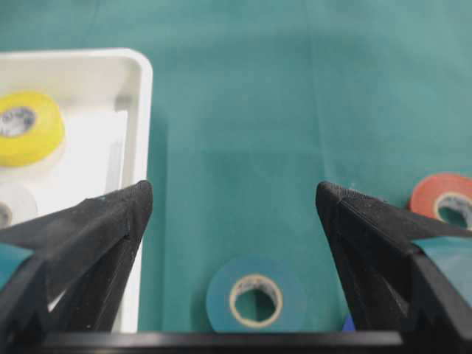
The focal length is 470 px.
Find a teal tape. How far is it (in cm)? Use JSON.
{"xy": [248, 273], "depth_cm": 34.2}
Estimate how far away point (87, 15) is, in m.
0.529
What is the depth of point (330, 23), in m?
0.526
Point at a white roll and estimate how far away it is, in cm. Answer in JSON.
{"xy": [18, 208], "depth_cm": 36.4}
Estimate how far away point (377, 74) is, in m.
0.483
